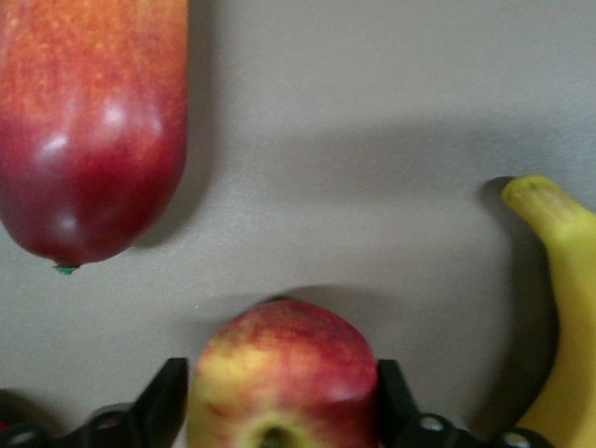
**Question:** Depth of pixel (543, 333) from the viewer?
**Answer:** 17.9 centimeters.

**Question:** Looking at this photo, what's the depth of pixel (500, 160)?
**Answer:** 17.3 centimeters.

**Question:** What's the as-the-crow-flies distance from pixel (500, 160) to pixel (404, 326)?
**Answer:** 8.0 centimeters.

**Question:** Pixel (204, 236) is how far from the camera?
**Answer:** 18.5 centimeters.

